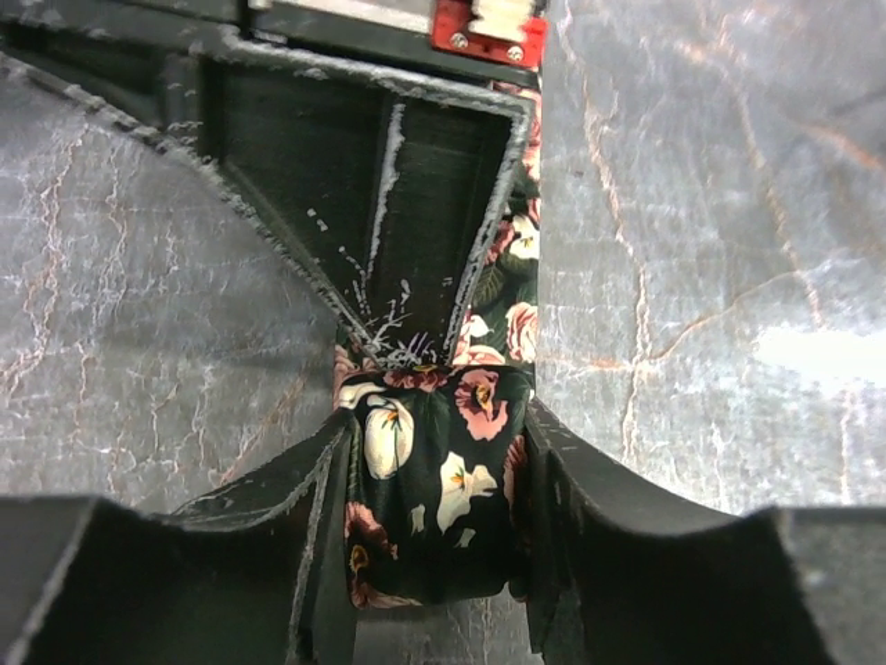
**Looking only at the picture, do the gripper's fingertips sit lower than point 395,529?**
no

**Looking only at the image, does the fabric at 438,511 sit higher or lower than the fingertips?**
lower

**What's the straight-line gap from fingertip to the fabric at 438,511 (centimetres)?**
4.3

